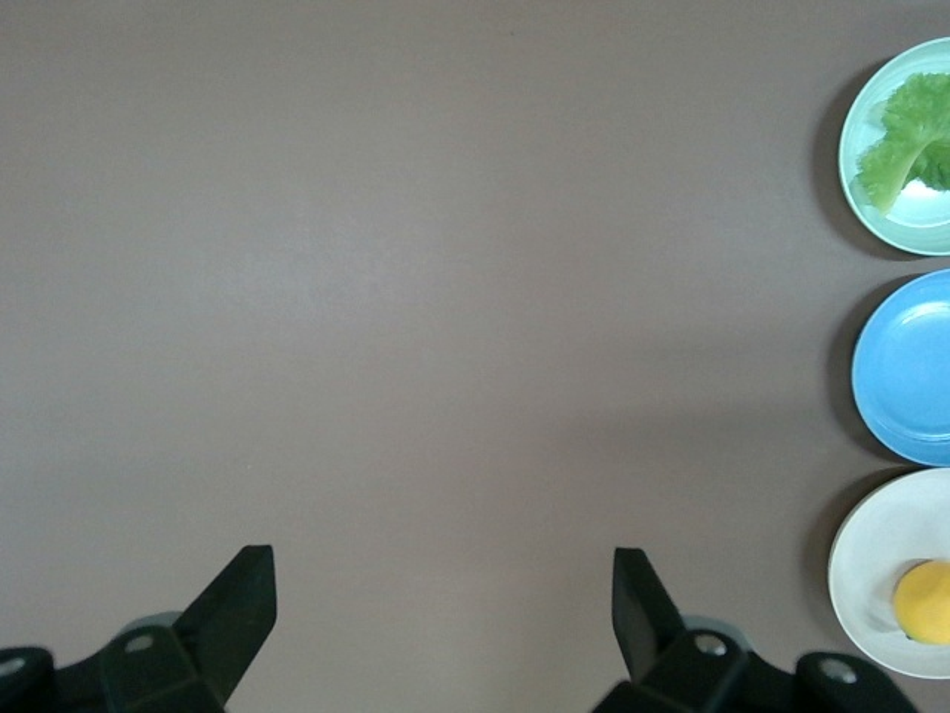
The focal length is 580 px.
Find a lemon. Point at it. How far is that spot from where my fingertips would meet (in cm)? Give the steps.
Where the fingertips would meet: pixel (443, 580), depth ≈ 16.4 cm
Lemon: pixel (922, 600), depth ≈ 57.1 cm
Ahead = object depth - fingertip depth = 57.1 - 16.4 = 40.7 cm
Right of the fingertips ≈ 45.3 cm
Down from the fingertips ≈ 17.6 cm
Straight-line distance = sqrt(ahead^2 + right^2 + down^2) = sqrt(40.7^2 + 45.3^2 + 17.6^2) = 63.4 cm
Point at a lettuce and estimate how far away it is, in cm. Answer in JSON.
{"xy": [915, 134], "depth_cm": 54.5}
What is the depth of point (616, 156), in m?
0.575
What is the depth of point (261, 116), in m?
0.587
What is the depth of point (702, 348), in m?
0.591
